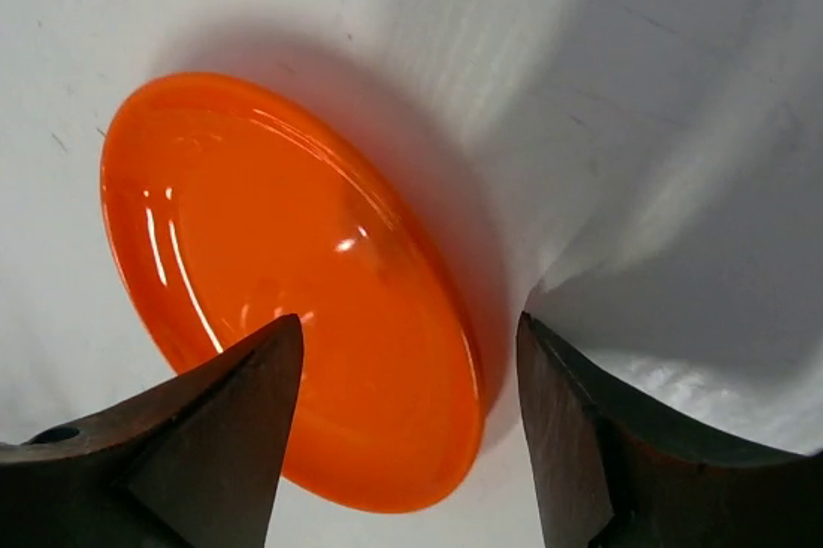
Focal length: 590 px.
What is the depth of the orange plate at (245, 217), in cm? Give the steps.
Real size ≈ 14.5 cm
Opposite edges: (118, 113), (469, 464)
Size in pixels = √((469 - 118)² + (464 - 113)²) = 496 px
Distance from the camera = focal length × real size / size in pixels = 590 × 14.5 / 496 = 17.2 cm
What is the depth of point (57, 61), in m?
0.21
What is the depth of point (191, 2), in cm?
15.9
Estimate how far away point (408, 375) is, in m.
0.17
